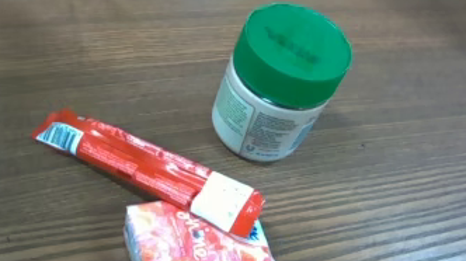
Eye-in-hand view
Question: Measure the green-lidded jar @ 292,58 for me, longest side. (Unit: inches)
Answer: 4 in or so.

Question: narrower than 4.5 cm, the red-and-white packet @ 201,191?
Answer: yes

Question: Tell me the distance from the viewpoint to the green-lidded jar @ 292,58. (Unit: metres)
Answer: It's 0.25 m away.

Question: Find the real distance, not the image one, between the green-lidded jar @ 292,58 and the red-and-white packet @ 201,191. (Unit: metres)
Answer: Straight line: 0.09 m.

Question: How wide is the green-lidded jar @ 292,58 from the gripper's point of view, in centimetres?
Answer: Roughly 6 cm.

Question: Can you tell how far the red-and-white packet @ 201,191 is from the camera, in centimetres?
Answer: I'd say 25 cm.

